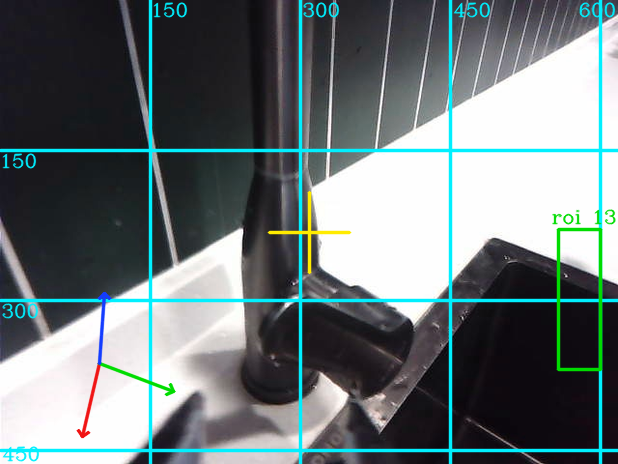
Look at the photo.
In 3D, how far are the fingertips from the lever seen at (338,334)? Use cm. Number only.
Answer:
5.2
